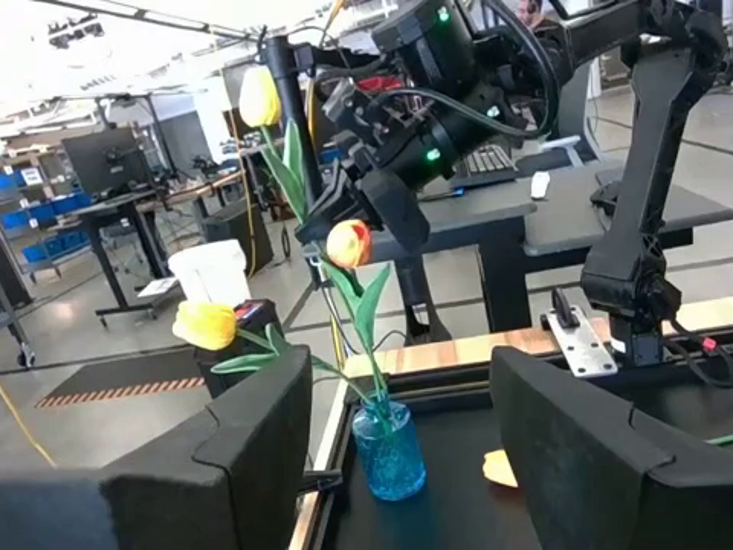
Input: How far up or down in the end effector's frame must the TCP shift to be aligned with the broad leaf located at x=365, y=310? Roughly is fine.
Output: down by 4 inches
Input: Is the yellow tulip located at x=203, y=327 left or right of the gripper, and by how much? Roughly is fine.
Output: left by 5 inches
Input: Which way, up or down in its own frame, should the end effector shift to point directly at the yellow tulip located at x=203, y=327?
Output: down
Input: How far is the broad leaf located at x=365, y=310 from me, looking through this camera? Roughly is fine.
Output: 16 inches
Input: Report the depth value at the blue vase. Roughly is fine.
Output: 20 inches
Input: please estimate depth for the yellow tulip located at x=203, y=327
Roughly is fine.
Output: 14 inches
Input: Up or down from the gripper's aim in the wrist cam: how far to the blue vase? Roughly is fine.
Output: down by 10 inches
